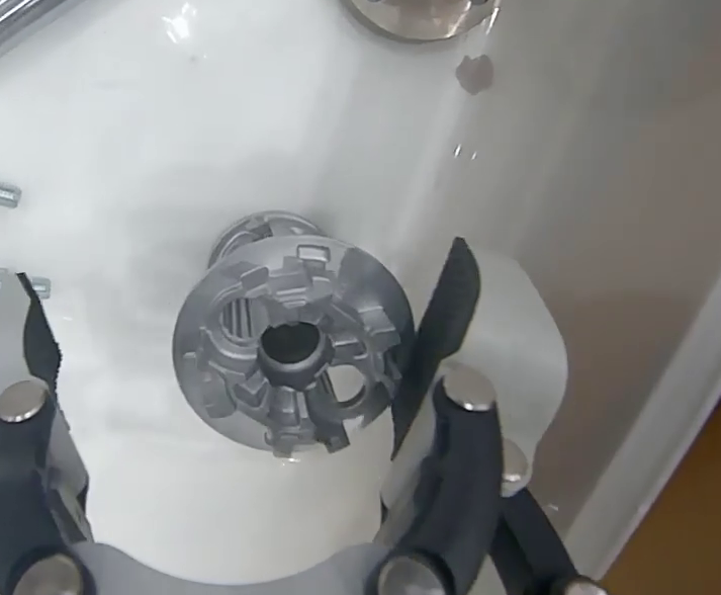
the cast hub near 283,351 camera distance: 11.0 cm.
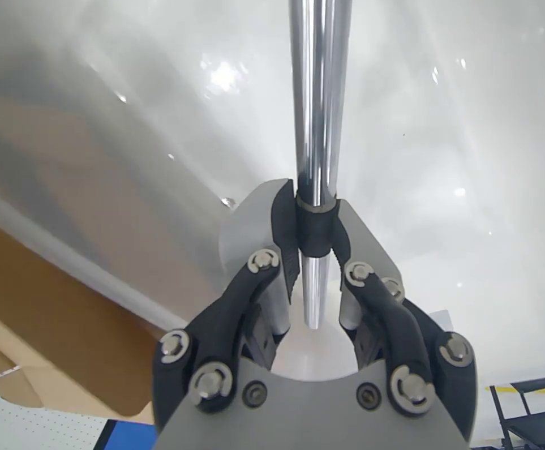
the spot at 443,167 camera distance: 18.7 cm.
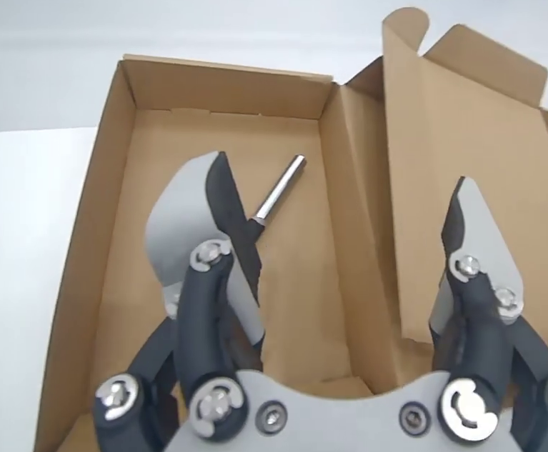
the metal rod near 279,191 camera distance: 36.0 cm.
